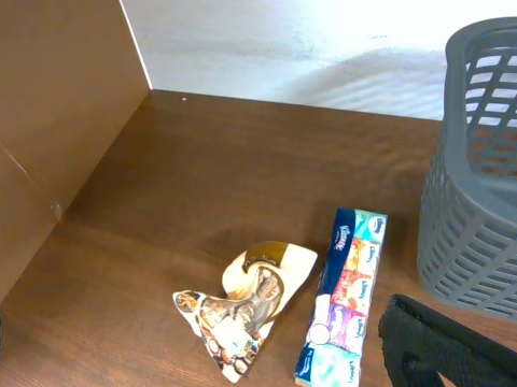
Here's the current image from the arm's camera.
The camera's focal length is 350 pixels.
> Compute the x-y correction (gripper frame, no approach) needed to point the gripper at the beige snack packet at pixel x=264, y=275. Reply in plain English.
You'd move 8.6 centimeters right and 26.6 centimeters down.
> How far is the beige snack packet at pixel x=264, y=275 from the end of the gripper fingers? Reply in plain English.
approx 44.3 centimeters
